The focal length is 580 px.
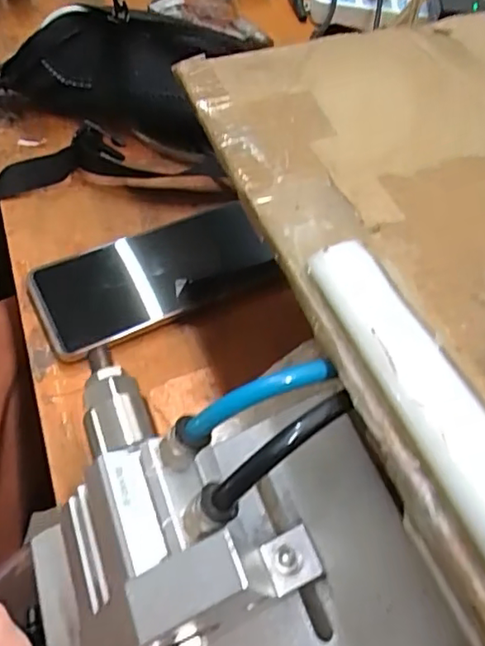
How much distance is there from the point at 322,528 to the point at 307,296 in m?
0.11

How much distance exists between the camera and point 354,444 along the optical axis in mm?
284

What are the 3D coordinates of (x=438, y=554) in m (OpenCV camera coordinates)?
(0.059, 0.069, 0.181)

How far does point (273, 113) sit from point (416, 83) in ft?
0.31

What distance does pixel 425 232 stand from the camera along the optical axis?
255 mm

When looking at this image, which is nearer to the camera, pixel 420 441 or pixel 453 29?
pixel 420 441

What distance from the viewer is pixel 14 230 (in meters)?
0.42

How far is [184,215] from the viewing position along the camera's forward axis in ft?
1.43

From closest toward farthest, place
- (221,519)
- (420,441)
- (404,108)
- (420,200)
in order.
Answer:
1. (420,441)
2. (221,519)
3. (420,200)
4. (404,108)

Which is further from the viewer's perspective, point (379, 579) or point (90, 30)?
point (90, 30)

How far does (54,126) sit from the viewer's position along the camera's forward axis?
50.1 centimetres

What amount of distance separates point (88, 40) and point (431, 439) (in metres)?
0.43

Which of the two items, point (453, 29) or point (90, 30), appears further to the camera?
point (90, 30)

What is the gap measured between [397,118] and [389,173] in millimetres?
46

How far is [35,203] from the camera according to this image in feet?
1.45

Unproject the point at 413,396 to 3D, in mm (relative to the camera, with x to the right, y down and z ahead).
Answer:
(56, 24, 193)

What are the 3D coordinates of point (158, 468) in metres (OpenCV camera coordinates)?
(-0.031, 0.054, 0.231)

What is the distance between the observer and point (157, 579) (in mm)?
205

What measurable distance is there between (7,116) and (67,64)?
0.07 meters

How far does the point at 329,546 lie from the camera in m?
0.26

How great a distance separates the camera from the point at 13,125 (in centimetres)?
49.7

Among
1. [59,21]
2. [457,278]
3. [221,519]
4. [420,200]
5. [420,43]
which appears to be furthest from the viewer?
[59,21]

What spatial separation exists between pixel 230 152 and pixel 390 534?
0.19 meters
